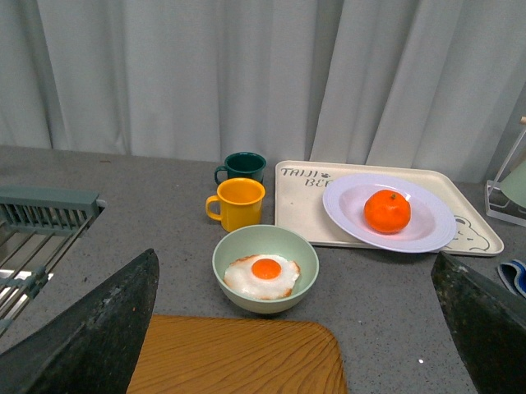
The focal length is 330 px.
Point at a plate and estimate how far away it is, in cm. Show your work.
Pixel: (430, 230)
Endpoints: (326, 189), (453, 236)
Size in pixels = √((453 - 326)² + (236 - 189)²) = 135 px
Actual size ≈ 22.3 cm
Distance from the camera = focal length · actual size / size in pixels = 330 · 22.3 / 135 = 54.5 cm
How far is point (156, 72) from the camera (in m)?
0.64
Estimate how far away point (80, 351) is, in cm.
6.3
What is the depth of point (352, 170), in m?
0.73
